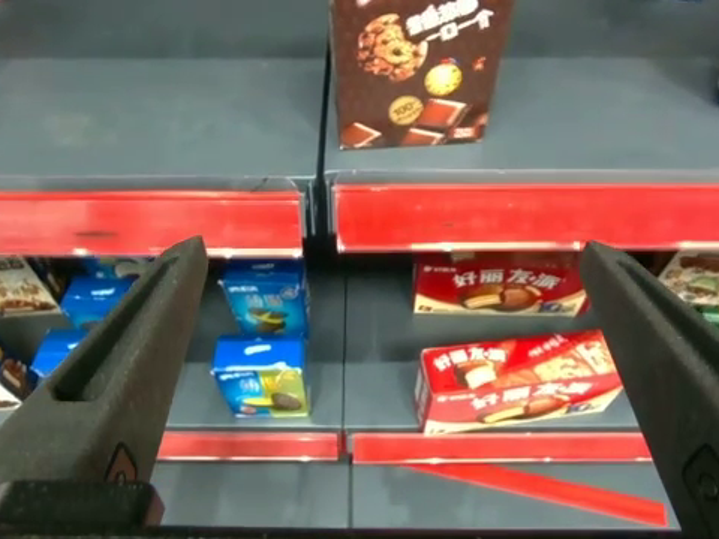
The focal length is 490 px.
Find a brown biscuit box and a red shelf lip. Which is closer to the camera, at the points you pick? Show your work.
Brown biscuit box: pixel (415, 47), depth: about 26.5 cm
Red shelf lip: pixel (59, 223), depth: about 30.3 cm
Depths: 26.5 < 30.3
Closer to the camera: brown biscuit box
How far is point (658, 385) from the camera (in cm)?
9.4
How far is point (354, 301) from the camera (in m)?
0.747
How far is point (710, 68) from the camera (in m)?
0.376
